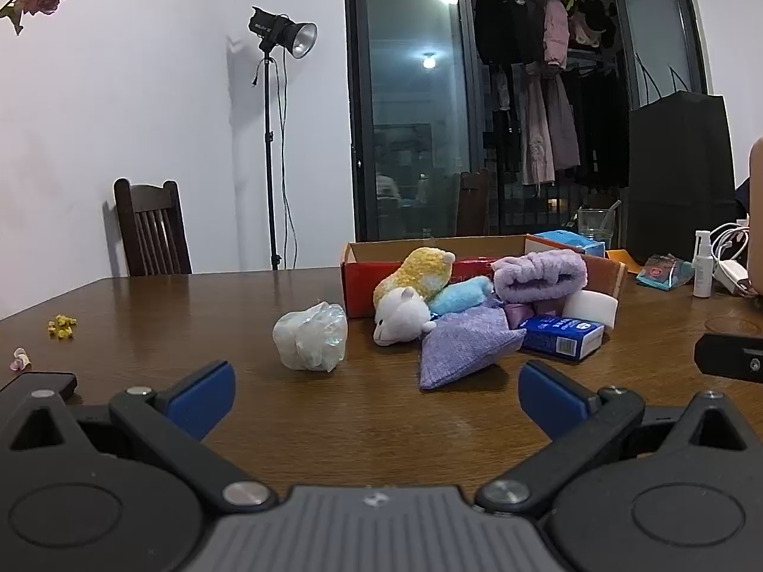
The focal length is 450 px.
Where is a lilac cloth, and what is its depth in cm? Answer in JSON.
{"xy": [547, 274], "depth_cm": 42.8}
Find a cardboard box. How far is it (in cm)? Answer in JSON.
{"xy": [607, 274], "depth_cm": 47.0}
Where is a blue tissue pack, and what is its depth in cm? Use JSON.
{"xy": [570, 339], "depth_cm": 37.5}
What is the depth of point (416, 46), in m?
2.198
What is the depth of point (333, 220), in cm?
215.8
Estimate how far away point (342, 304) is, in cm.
63.4
